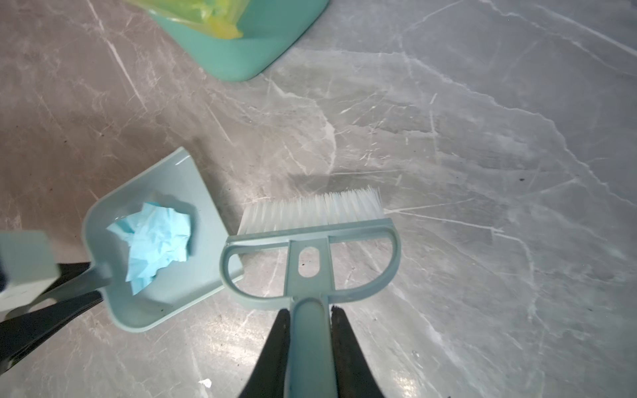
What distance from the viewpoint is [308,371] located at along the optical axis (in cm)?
6.3

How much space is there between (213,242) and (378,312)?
0.165 metres

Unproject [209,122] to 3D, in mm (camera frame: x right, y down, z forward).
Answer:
(-118, -75, 260)

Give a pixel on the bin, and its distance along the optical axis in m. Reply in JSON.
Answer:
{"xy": [240, 52], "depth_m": 0.214}

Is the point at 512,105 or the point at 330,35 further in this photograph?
the point at 330,35

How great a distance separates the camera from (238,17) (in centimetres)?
16.9

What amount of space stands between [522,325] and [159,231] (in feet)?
1.042

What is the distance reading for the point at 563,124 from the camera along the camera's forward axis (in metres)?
0.197

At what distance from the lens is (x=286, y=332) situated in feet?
0.245

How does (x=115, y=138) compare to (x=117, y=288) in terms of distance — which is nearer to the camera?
(x=117, y=288)

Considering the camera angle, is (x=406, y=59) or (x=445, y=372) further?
(x=406, y=59)

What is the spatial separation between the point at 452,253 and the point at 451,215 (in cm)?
3.2

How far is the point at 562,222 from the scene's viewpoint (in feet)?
0.610

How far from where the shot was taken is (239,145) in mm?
249

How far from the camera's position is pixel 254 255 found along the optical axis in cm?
22.7

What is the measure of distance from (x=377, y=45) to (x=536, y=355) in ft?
0.961

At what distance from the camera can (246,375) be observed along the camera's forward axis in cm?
21.1

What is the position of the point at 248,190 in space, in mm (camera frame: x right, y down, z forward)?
(-66, -2, 238)
